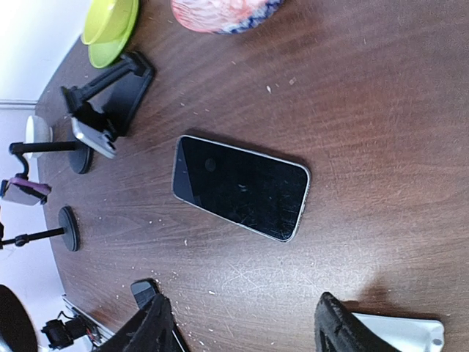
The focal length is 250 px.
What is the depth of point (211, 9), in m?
0.183
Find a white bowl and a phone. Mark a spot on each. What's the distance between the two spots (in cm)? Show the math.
White bowl: pixel (38, 130), depth ≈ 48.5 cm
Phone: pixel (254, 190), depth ≈ 22.4 cm
Gap in the image plane ≈ 53.9 cm
Depth gap = 48.5 - 22.4 = 26.1 cm
Straight-line distance = √(gap in the image plane² + depth gap²) = √(53.9² + 26.1²) = 59.9 cm
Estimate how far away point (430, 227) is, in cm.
15.1
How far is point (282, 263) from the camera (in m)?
0.222
